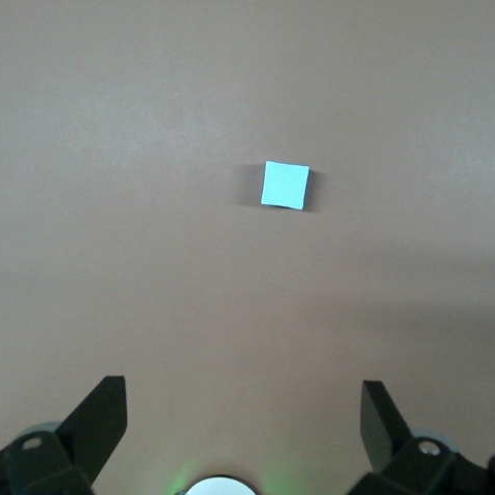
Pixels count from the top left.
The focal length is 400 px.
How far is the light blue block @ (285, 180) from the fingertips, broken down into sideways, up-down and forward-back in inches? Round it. Right: 1 in, up: 5 in and forward: 16 in
